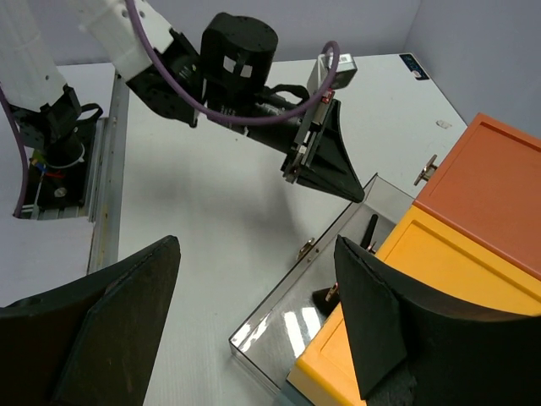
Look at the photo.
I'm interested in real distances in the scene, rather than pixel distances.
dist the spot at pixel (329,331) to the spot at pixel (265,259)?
approx 28.3 cm

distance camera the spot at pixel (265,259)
Approximately 50.1 cm.

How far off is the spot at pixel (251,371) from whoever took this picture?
That's 41.1 cm.

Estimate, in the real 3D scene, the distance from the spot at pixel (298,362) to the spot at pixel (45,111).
Straight line: 47.0 cm.

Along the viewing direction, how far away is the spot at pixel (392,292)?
Approximately 8.6 cm.

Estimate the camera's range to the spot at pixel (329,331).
22.2 cm or so.

